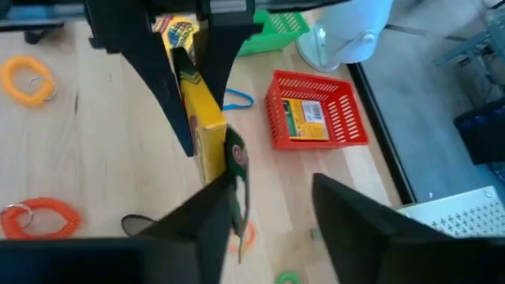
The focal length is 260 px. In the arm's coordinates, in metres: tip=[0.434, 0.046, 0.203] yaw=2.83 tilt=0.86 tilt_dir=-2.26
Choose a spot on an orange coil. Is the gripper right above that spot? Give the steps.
Orange coil: at (50, 203)
Spot straight below the gripper: (185, 229)
Gap right in the image ~ -0.131 m
Gap up in the image ~ 0.017 m
Image right, in the arm's axes = (cos(yaw), sin(yaw)) = (cos(2.83), sin(2.83)) = (-0.952, 0.307)
Image up, in the arm's axes = (-sin(yaw), cos(yaw)) = (-0.307, -0.952)
Move = gap right * image right + gap up * image up = -0.131 * (-0.952, 0.307) + 0.017 * (-0.307, -0.952) = (0.119, -0.056) m
New position = tip + move = (0.434, 0.046) + (0.119, -0.056) = (0.553, -0.010) m
Distance to move = sqrt(0.119**2 + (-0.056)**2) = 0.132 m
Lined up (within 0.02 m)? 0.132 >= 0.02, so no
